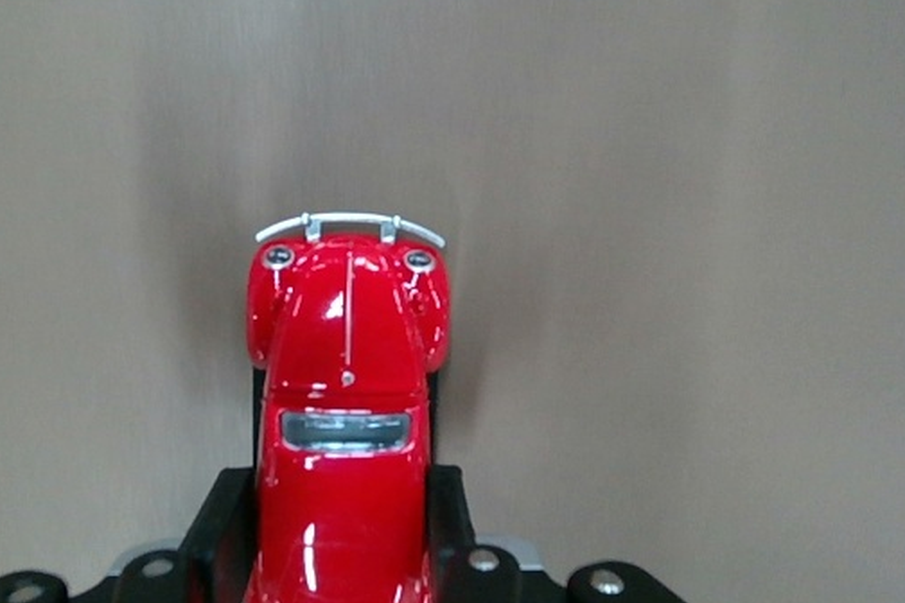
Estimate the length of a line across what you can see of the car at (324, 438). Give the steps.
Real span ≈ 3.6 cm
Endpoints: (255, 438), (431, 439)
Span in pixels = √((431 − 255)² + (439 − 438)²) = 176 px
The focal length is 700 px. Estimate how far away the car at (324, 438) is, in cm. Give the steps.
Distance = focal length × real span / span in pixels = 700 × 3.6 / 176 = 14.3 cm
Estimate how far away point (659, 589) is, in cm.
10.7
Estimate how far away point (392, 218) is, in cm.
16.4
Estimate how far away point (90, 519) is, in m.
0.173
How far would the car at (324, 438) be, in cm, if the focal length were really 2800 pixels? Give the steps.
Distance = focal length × real span / span in pixels = 2800 × 3.6 / 176 = 57.3 cm
